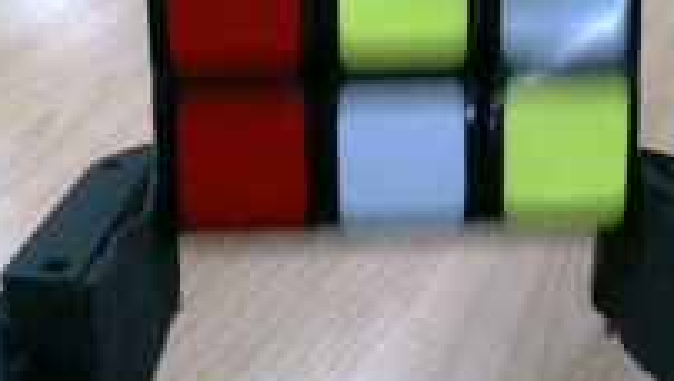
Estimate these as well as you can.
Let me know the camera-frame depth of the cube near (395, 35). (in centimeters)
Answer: 9.3 centimeters
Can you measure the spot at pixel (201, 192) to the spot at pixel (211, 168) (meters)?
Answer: 0.003 meters
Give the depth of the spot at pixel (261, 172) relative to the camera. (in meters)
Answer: 0.084 meters
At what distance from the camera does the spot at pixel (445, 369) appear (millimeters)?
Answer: 201 millimeters
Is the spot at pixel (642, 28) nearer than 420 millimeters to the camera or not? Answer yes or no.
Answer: Yes
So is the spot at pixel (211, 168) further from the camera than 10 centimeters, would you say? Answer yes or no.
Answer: No
